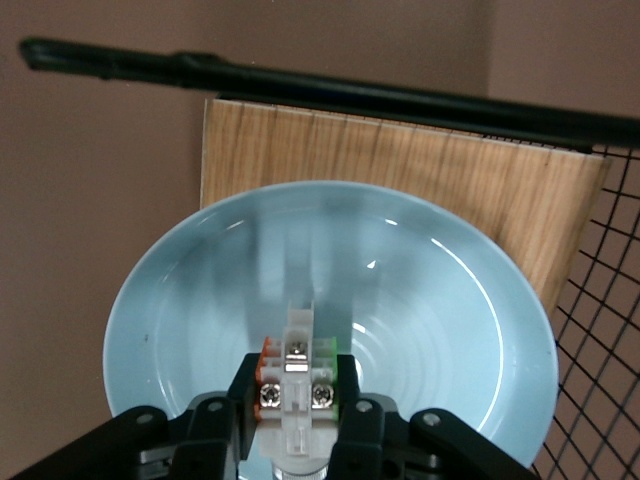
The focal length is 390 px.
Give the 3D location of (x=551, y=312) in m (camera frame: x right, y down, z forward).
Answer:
(0.097, 0.029, 0.163)

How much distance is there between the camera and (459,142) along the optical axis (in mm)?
146

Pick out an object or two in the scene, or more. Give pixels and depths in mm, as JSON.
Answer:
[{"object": "plate", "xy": [191, 301], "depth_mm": 164}]

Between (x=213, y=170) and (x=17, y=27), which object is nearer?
(x=213, y=170)

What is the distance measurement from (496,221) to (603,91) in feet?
0.674

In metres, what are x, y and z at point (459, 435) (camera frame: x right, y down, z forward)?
(0.036, 0.051, 0.103)

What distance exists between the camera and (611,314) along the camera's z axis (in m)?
0.329

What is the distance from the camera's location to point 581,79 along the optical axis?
273 mm

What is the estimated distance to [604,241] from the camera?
30.9cm

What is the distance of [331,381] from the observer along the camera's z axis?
0.446ft

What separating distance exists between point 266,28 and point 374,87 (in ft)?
0.841

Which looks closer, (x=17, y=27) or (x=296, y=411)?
(x=296, y=411)

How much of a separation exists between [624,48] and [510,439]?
272mm

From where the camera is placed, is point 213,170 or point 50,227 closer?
point 213,170

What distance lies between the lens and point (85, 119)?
0.300 metres

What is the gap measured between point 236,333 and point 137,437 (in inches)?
2.84

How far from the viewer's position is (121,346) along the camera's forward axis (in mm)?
160

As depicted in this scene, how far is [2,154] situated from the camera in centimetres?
31.3
